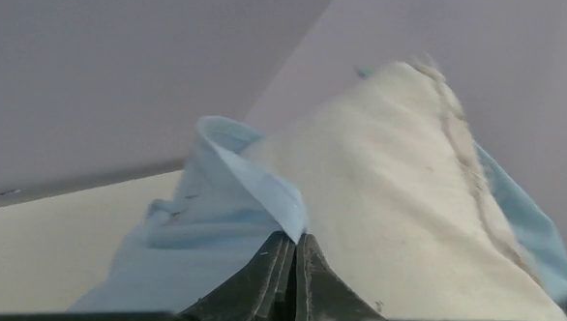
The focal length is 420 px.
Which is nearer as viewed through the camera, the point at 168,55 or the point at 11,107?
the point at 11,107

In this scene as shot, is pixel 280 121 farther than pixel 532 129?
Yes

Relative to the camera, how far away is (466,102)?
0.735 m

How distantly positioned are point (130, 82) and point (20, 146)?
18.9 centimetres

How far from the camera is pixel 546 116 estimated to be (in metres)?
0.664

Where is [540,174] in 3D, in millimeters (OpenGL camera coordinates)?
(433, -23, -677)

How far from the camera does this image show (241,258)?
0.152 metres

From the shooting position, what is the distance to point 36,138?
2.205 feet

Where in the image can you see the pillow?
(399, 178)

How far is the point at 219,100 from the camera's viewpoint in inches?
35.67

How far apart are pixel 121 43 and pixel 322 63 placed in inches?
16.52

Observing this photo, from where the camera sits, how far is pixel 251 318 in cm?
7.1

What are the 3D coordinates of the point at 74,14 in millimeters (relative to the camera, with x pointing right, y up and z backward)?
(-255, 179, -544)

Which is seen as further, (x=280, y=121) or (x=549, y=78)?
(x=280, y=121)

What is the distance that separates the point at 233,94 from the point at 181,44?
23.1 cm

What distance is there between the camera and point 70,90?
63.6 cm

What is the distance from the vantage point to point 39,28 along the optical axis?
530 millimetres

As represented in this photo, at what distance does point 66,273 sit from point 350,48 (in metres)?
0.661
